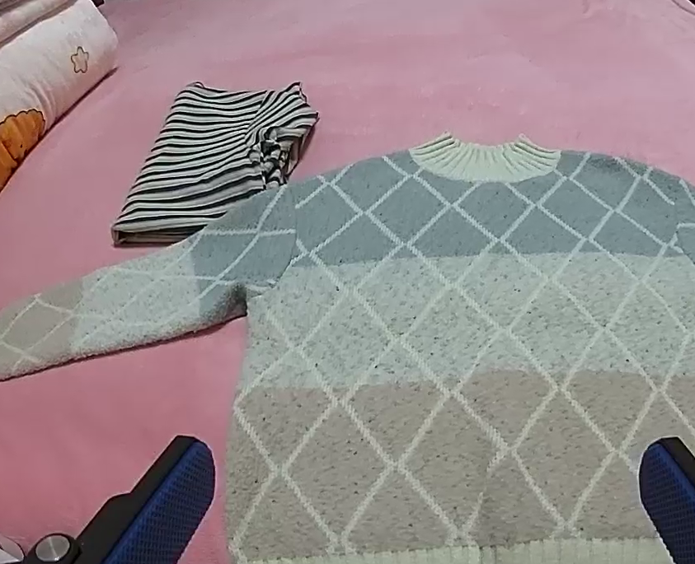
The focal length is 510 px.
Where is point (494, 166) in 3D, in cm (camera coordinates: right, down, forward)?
(16.4, -13.3, 55.1)

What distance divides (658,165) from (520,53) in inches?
14.70

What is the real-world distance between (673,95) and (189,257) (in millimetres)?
733

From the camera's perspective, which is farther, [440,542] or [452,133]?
[452,133]

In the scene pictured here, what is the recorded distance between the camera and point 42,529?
0.35 m

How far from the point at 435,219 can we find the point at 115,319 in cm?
34.7

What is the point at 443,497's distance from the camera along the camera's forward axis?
32.3 centimetres

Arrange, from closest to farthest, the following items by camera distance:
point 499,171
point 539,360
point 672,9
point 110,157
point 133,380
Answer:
point 539,360
point 133,380
point 499,171
point 110,157
point 672,9

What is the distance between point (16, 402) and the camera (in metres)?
0.45

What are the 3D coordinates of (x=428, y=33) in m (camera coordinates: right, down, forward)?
(0.144, -0.491, 0.905)

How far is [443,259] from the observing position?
47.0 centimetres

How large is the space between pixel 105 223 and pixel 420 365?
1.554 feet

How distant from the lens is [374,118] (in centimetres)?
68.7

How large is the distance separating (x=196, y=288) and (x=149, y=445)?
16.9 cm

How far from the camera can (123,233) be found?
1.933ft

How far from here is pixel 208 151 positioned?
0.64 metres

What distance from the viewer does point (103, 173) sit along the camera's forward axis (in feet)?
2.39

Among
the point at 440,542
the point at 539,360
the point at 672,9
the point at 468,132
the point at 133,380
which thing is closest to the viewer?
the point at 440,542

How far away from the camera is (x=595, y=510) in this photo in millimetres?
292

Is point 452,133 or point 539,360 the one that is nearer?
point 539,360

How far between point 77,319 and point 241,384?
23.6cm

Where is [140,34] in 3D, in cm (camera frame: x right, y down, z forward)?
(-64.0, -73.3, 130.2)

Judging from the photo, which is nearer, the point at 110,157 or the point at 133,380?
the point at 133,380
